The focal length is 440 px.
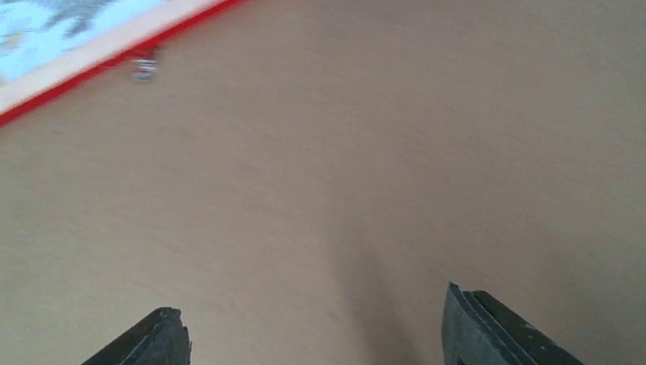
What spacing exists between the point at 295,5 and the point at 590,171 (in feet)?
0.438

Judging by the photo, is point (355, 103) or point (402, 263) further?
point (355, 103)

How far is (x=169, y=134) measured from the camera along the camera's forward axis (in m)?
0.186

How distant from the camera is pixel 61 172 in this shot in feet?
0.630

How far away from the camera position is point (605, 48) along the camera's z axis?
0.528ft

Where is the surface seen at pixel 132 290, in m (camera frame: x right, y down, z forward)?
(-0.073, 0.041, 0.166)

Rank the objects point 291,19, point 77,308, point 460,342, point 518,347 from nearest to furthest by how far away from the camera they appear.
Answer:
point 518,347, point 460,342, point 77,308, point 291,19

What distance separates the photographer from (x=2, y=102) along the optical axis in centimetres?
20.8

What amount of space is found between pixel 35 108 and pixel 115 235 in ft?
0.285

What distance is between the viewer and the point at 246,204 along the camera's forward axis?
168mm

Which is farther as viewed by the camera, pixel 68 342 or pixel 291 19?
pixel 291 19

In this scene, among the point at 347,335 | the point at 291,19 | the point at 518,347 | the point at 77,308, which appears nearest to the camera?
the point at 518,347

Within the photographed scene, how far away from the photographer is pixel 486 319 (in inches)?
3.15

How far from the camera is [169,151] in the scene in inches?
7.22

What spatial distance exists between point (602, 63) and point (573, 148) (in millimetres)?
35

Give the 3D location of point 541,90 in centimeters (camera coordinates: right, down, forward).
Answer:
(7.8, -3.3, 16.0)

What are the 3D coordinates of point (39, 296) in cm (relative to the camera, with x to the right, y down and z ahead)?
(-11.5, 4.6, 17.4)

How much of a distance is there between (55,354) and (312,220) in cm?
11.1

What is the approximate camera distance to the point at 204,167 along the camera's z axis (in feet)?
0.581

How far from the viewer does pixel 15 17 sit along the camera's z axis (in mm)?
248

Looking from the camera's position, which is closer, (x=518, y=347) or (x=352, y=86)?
(x=518, y=347)

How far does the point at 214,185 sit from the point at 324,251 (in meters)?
0.052

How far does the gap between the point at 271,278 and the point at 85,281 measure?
0.078m
